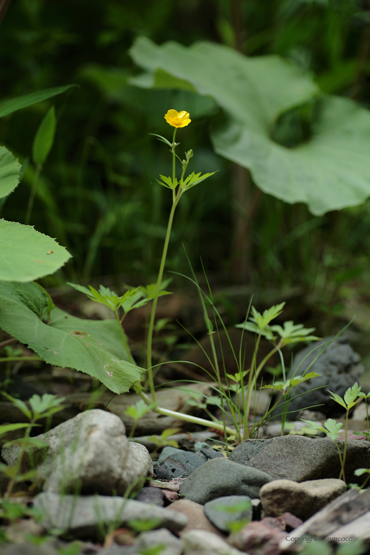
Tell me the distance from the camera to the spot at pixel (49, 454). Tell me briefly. Looks like 39.6 cm.
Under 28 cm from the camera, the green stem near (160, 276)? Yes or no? No
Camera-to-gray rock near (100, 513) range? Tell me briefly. It's about 35.3 cm away.
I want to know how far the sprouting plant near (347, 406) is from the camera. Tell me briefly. I'd say 43.5 cm.
